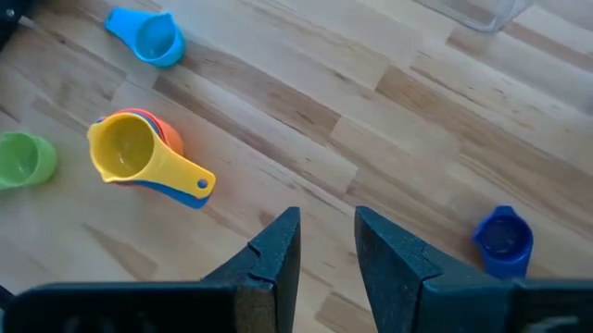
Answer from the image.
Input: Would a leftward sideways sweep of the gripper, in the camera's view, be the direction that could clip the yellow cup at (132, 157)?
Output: yes
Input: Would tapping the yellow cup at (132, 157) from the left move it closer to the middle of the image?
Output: yes
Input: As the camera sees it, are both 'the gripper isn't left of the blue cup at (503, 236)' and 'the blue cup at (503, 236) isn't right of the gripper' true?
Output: no
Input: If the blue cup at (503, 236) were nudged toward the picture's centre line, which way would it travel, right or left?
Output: left
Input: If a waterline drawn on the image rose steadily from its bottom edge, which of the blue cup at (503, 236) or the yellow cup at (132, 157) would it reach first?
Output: the blue cup
